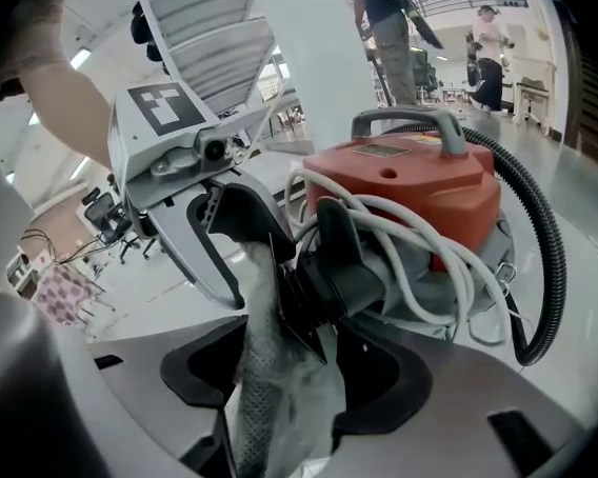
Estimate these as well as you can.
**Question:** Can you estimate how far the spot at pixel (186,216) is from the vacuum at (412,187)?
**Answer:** Around 15.6 cm.

